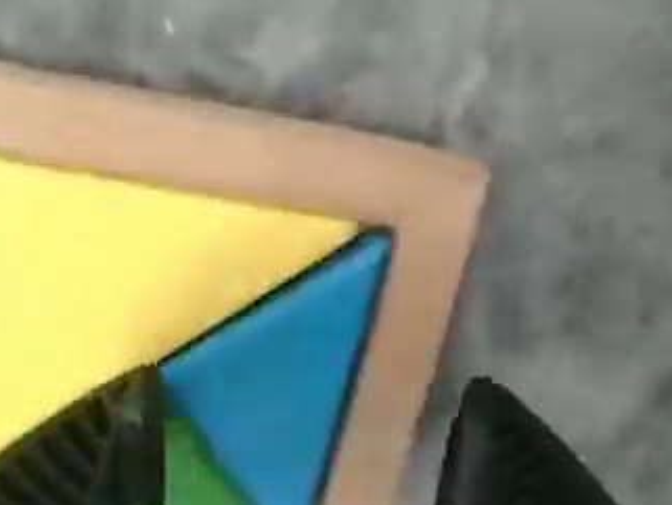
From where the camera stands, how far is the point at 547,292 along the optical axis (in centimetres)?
13.8

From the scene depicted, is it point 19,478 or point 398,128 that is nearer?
point 19,478

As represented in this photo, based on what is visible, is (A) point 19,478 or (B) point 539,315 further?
(B) point 539,315

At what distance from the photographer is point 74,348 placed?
0.403ft

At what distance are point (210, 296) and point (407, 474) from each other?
0.045m

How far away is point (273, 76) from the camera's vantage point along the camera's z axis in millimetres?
123

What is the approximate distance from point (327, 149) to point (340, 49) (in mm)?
13

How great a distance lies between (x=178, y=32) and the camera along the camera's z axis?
4.72 inches

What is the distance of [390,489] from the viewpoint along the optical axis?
0.452ft

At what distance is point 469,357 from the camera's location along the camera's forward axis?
14.0cm

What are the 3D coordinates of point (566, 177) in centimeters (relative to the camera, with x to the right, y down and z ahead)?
(3.1, -1.0, 13.3)

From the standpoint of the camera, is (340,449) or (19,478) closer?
(19,478)

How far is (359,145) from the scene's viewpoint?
0.121 meters

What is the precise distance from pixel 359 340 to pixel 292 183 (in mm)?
23

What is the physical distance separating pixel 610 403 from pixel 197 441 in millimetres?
61

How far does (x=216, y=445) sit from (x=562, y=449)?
0.150 ft

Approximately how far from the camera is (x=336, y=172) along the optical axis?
4.84 inches

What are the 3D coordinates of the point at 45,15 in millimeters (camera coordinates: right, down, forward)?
(-37, -30, 117)

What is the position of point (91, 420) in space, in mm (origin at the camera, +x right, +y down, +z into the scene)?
(-29, 20, 111)

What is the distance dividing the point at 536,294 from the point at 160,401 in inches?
2.16

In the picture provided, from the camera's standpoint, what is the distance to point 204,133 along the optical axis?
11.8 cm
